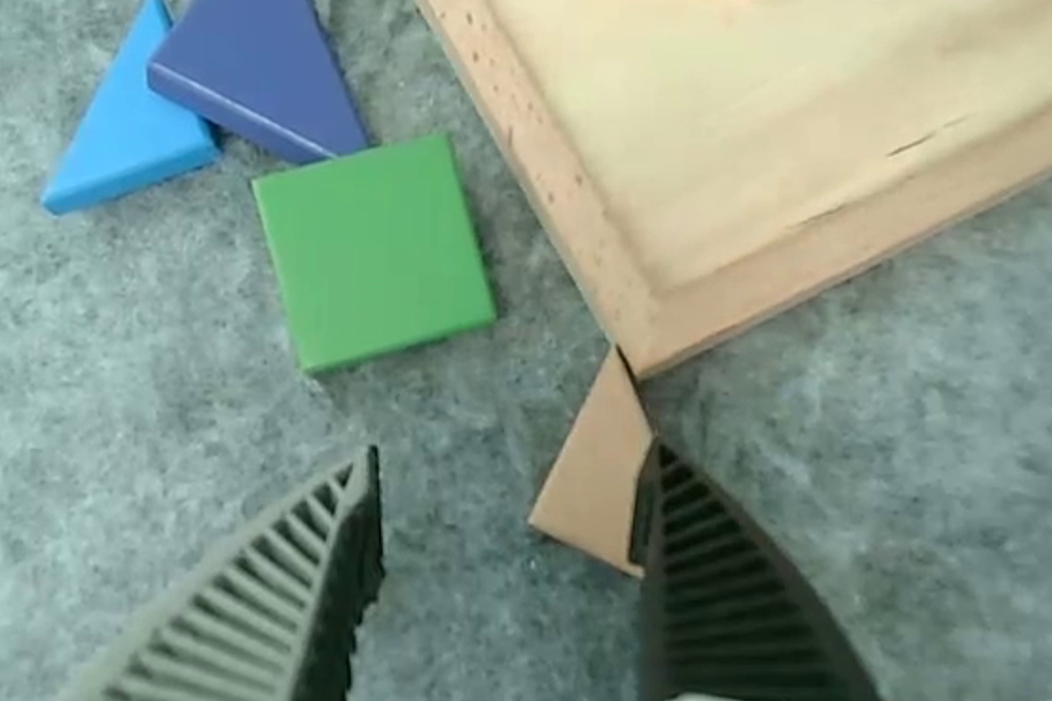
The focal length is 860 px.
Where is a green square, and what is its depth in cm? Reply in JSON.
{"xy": [374, 252], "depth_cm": 13.1}
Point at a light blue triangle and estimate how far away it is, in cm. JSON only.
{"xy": [122, 122], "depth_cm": 14.8}
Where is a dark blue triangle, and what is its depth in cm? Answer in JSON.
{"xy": [256, 55], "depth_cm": 14.5}
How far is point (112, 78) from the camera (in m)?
0.150
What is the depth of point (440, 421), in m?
0.143
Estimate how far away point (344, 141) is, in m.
0.143
